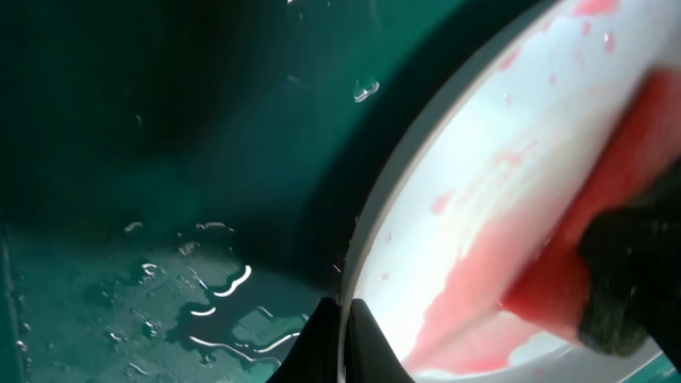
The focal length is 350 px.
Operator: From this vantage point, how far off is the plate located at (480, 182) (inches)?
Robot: 3.8 in
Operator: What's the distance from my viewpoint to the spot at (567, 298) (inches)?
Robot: 4.6 in
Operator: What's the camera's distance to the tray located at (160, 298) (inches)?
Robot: 3.4 in
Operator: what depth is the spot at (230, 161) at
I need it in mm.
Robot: 75 mm
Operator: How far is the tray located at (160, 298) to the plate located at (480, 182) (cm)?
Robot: 8.9 cm
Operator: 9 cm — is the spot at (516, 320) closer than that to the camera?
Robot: no
